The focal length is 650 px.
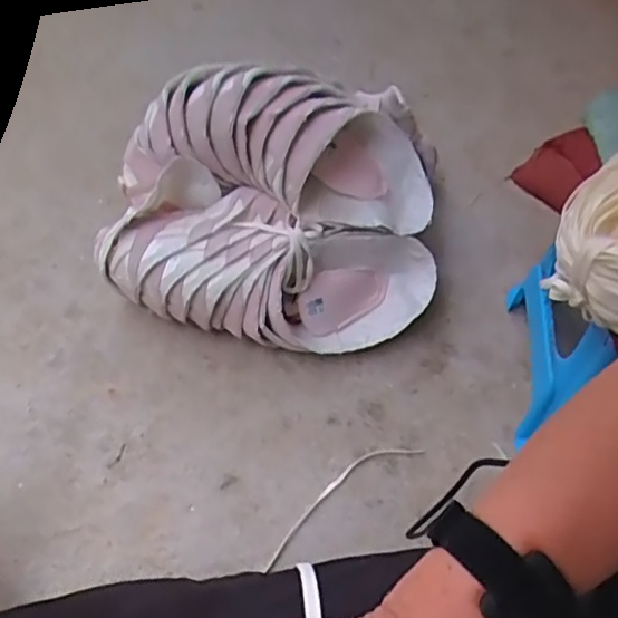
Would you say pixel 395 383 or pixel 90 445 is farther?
pixel 395 383

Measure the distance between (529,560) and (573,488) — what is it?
3.5 centimetres

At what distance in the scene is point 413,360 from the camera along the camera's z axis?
0.90 metres

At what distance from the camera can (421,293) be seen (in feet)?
2.83

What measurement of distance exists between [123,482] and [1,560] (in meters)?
0.15

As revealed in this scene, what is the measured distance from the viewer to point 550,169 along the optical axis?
731 millimetres

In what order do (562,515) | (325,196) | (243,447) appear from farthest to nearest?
(325,196) > (243,447) > (562,515)

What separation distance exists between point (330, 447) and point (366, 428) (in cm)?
5.3

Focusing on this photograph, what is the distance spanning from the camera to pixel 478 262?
1.03m

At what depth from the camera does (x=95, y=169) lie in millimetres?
1176

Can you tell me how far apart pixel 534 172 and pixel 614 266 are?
0.25 metres

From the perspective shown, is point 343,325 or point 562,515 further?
point 343,325

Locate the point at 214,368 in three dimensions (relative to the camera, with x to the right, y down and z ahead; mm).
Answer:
(-126, 80, 865)

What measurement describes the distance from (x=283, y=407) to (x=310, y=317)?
0.12 m

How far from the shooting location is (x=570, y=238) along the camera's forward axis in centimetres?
58.9

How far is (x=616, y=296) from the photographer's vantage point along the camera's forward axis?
0.55m

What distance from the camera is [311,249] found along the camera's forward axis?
804mm

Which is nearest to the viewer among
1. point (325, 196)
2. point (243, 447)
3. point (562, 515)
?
point (562, 515)

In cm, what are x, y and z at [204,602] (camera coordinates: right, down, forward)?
(-6.4, 18.0, 39.6)

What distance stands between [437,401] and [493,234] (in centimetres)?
33.3

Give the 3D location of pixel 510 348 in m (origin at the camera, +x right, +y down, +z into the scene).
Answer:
(0.287, 0.057, 0.922)

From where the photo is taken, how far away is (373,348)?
879mm

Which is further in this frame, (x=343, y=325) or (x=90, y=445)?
(x=343, y=325)
